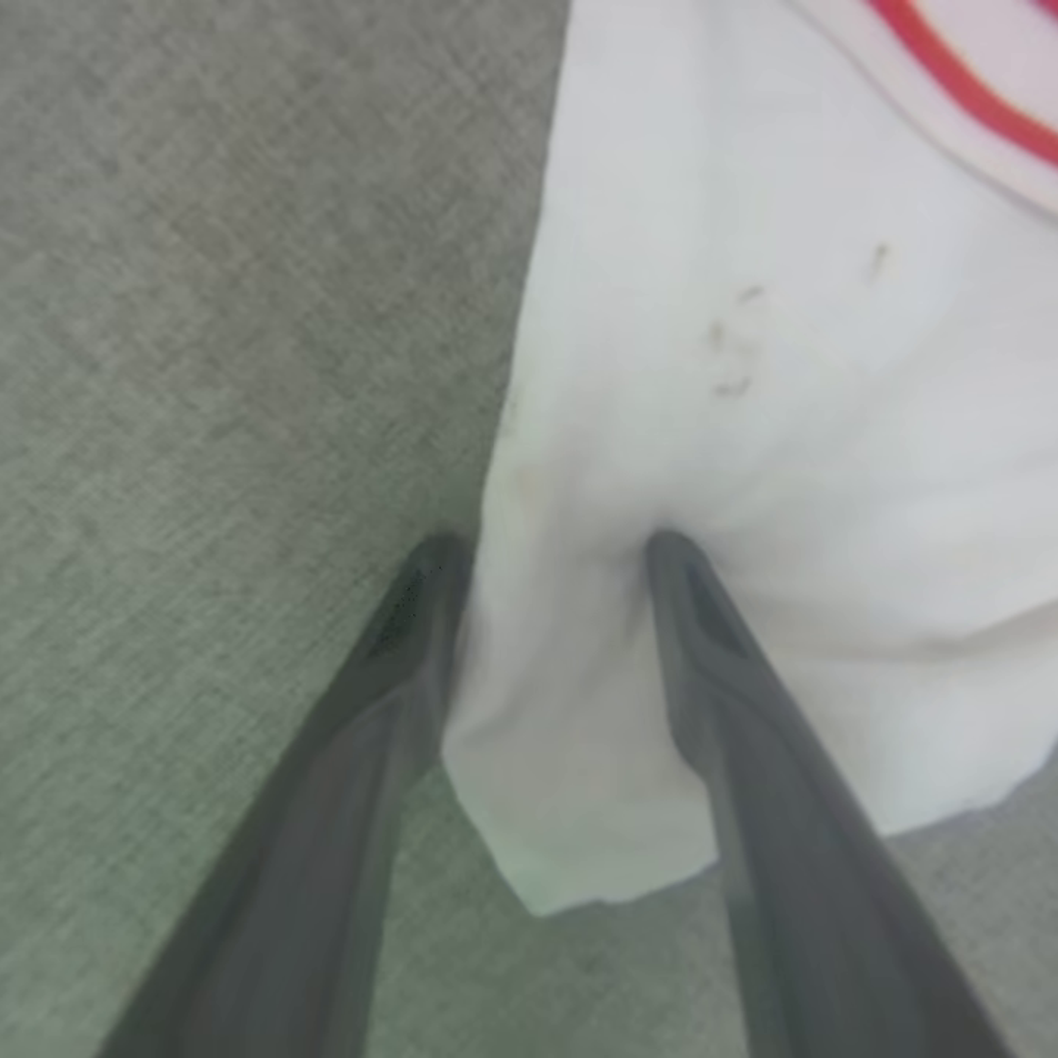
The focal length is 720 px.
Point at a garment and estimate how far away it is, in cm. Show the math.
Location: (864, 376)
Opposite edges: (453, 780), (1018, 148)
Span in pixels = sqrt((1018 - 453)^2 + (780 - 148)^2) = 848 px
Real span: about 11.2 cm
Distance from the camera = focal length * real span / span in pixels = 720 * 11.2 / 848 = 9.5 cm
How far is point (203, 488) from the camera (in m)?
0.082
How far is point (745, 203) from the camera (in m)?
0.089
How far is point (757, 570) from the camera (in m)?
0.098
